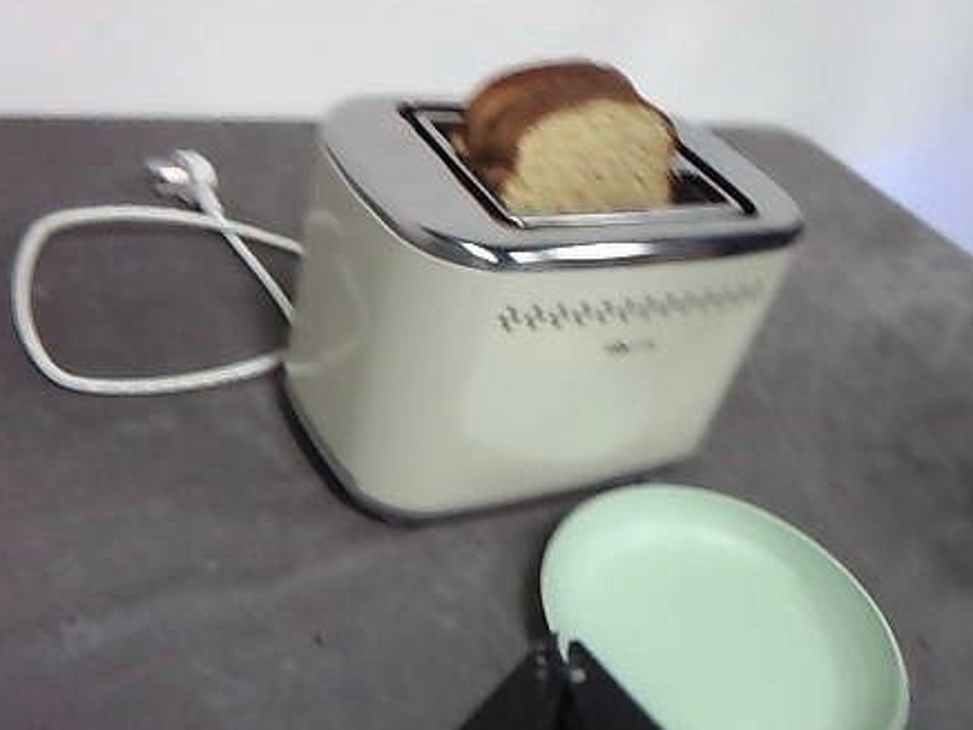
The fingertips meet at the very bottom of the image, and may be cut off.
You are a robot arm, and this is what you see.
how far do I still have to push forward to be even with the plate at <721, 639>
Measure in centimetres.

36.9 cm

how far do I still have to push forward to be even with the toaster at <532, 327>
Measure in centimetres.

35.4 cm

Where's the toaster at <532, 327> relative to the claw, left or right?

Left

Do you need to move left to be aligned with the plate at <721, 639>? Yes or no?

No

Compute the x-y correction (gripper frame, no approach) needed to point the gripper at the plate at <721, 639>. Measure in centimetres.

8.6 cm to the right and 20.2 cm down

